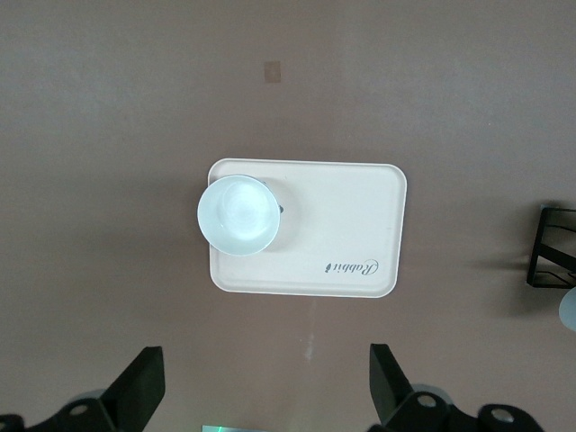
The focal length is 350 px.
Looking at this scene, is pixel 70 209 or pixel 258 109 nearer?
pixel 258 109

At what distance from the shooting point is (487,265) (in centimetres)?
56.6

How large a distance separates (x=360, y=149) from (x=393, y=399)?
1.488 ft

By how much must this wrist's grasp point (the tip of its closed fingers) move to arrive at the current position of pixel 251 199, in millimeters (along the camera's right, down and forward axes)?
(-50, -94, 370)

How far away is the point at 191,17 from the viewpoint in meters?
0.495

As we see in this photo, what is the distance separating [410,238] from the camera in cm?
56.0

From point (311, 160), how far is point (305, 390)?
0.411 meters

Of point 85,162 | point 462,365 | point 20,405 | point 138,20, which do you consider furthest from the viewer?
point 20,405

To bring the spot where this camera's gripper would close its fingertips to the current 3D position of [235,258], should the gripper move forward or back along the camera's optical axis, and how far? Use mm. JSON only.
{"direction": "forward", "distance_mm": 410}

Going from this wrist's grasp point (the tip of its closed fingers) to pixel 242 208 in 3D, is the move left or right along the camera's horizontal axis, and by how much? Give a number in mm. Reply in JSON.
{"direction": "left", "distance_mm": 64}

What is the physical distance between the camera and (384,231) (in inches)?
21.91

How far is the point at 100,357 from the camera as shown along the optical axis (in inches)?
24.72

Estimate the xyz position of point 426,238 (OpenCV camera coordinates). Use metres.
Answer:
(0.218, 0.031, 0.560)

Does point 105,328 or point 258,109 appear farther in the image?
point 105,328

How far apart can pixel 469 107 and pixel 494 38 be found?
97 millimetres

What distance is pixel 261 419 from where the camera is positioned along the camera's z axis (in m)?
0.647

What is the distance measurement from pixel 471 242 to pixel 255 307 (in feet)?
1.216

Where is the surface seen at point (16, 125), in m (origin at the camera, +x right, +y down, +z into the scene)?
(-0.426, -0.147, 0.538)

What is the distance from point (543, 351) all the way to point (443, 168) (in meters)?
0.372

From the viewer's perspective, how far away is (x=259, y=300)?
592 millimetres

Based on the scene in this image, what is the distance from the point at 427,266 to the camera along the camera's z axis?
1.869 ft

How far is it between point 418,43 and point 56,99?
0.546 metres

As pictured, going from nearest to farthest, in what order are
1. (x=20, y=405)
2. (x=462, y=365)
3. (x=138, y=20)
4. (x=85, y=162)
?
(x=138, y=20) < (x=85, y=162) < (x=462, y=365) < (x=20, y=405)

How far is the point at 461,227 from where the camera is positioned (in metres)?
0.553

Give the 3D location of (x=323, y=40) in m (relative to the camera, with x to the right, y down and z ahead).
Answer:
(0.047, -0.258, 0.497)

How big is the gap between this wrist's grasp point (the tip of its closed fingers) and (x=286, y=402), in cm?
54.6
